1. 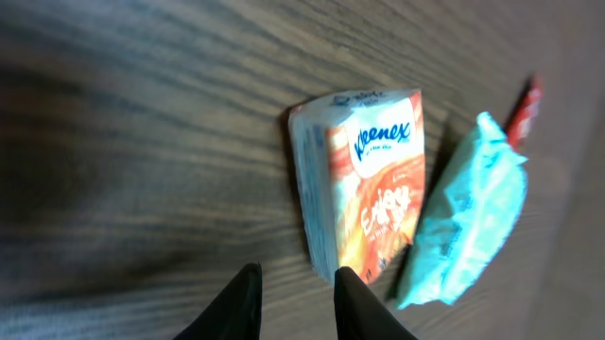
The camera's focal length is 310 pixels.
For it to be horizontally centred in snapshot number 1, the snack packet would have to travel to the left.
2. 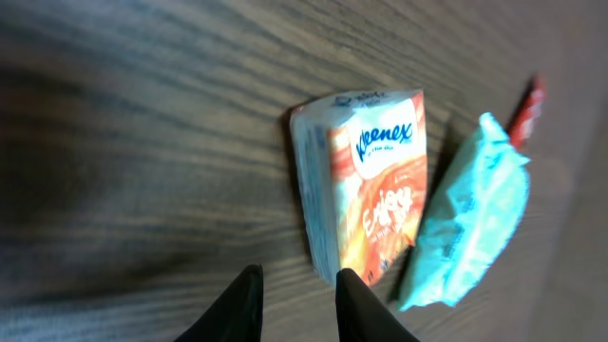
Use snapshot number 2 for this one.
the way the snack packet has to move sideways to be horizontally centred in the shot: left.
